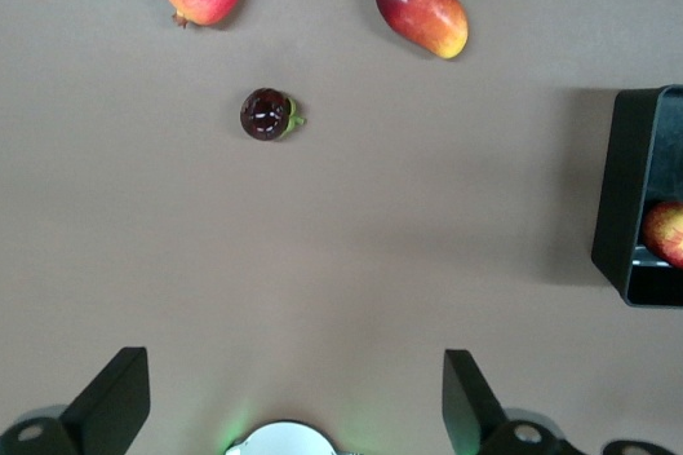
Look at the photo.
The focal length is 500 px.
gripper lateral delta to the small dark purple fruit at (269, 116)	0.057 meters to the left
the small dark purple fruit at (269, 116) distance along gripper axis	0.423 meters
